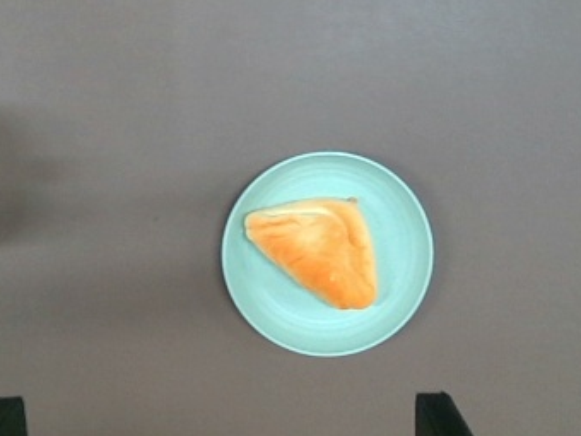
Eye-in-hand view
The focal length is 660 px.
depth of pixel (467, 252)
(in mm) Its depth is about 659 mm.
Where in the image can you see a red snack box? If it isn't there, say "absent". absent
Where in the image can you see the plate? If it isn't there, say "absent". (399, 200)
